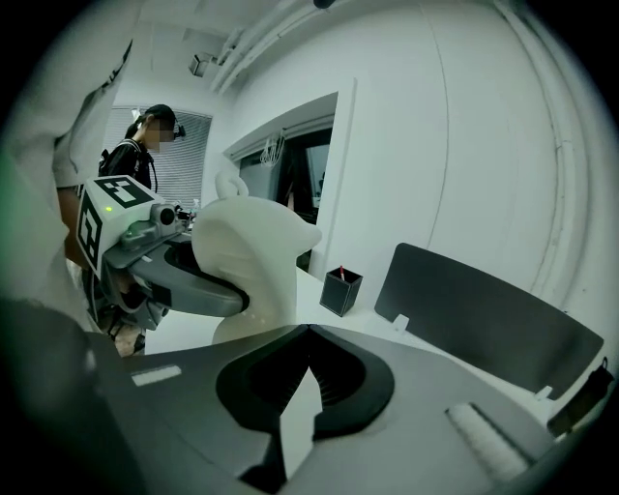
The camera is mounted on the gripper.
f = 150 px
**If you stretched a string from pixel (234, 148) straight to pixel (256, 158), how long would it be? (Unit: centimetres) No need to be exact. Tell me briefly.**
The segment joining pixel (234, 148) and pixel (256, 158) has a length of 34 cm.

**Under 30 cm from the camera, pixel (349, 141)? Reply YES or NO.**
NO

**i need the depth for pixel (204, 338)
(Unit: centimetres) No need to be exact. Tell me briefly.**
From the viewpoint of this photo, pixel (204, 338) is 25 cm away.

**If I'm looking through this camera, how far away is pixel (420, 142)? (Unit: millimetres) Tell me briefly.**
The depth of pixel (420, 142) is 414 mm.

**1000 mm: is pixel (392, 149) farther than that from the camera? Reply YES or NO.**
NO

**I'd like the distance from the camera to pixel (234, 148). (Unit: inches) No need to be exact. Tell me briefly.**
The camera is separated from pixel (234, 148) by 63 in.

